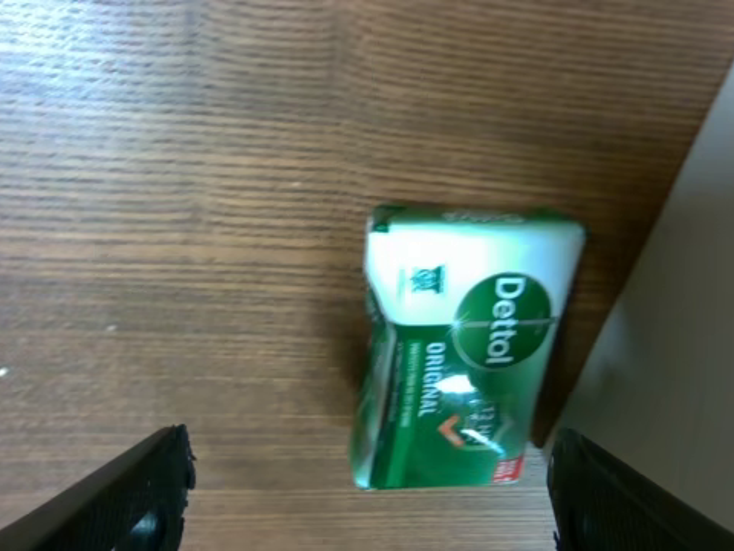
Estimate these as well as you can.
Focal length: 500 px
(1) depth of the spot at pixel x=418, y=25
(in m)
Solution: 0.129 metres.
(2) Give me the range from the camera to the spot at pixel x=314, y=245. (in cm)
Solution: 15.0 centimetres.
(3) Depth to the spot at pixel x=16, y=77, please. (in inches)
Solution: 5.0 inches.
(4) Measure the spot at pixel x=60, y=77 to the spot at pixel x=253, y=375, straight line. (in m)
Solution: 0.101 metres.
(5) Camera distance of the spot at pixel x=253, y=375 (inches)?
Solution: 6.5 inches.
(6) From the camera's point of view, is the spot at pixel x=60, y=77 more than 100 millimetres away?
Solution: Yes.
